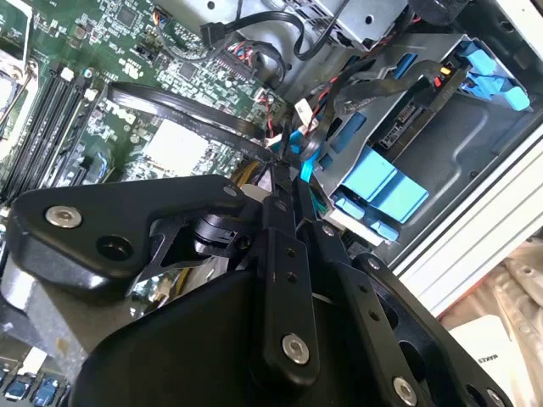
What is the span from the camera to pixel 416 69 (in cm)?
16.5

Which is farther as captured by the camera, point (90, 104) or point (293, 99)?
point (293, 99)

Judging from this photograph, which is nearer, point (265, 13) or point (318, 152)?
point (318, 152)

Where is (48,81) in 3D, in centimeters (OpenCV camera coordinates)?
(-17.9, -9.8, 26.8)

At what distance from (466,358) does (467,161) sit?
169 millimetres

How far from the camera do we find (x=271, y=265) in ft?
0.274

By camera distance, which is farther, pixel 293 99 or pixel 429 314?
pixel 293 99

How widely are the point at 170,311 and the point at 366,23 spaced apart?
0.215m

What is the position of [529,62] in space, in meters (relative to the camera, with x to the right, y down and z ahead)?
(0.135, -0.073, 0.173)

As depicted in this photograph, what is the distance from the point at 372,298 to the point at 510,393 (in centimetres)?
64.0

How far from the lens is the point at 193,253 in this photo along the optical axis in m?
0.102

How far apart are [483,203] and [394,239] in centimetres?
26.9

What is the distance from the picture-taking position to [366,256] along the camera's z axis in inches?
4.58

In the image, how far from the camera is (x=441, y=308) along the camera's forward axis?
493mm

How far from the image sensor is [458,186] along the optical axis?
0.705 ft

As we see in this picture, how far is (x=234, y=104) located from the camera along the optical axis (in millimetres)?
302

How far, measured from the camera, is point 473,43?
0.173 metres

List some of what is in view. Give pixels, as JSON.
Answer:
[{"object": "flat black disk wire", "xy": [187, 111]}]
